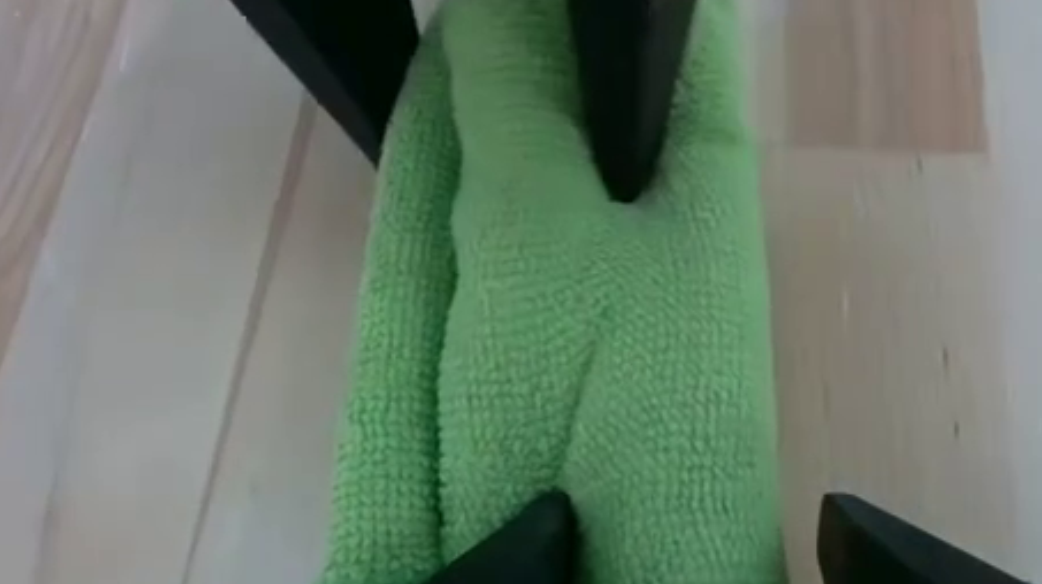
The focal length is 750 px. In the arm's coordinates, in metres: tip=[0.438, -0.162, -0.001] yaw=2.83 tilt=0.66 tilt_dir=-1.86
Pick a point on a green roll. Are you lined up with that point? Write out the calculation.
Green roll: pixel (603, 417)
Where the gripper would land if it went straight down: (689, 530)
Gap right in the image ≈ -0.013 m
Gap up in the image ≈ 0.013 m
Image right, in the arm's axes = (cos(yaw), sin(yaw)) = (cos(2.83), sin(2.83)) = (-0.952, 0.307)
Image up, in the arm's axes = (-sin(yaw), cos(yaw)) = (-0.307, -0.952)
Move = gap right × image right + gap up × image up = -0.013 × (-0.952, 0.307) + 0.013 × (-0.307, -0.952) = (0.008, -0.016) m
New position = tip + move = (0.438, -0.162) + (0.008, -0.016) = (0.446, -0.178) m
Length of the move = √(0.008² + (-0.016)²) = 0.018 m
Lined up (within 0.02 m)? 0.018 < 0.02, so yes
